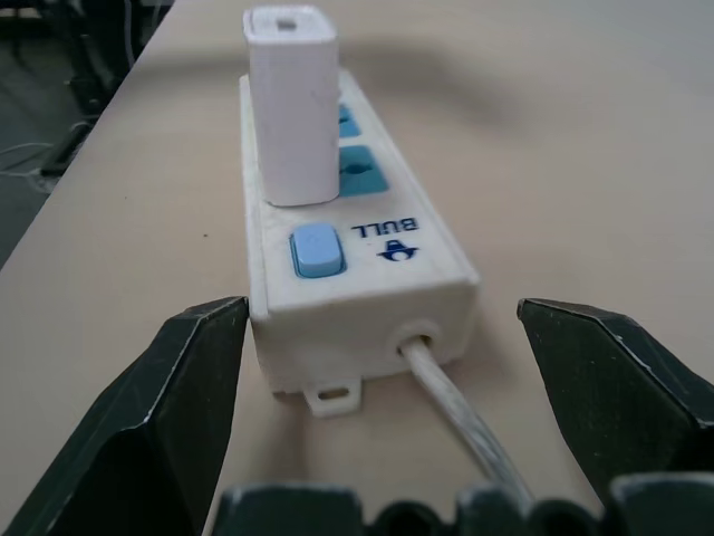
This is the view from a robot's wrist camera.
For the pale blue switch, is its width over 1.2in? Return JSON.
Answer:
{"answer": false}
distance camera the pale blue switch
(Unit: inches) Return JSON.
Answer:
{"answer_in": 4.6}
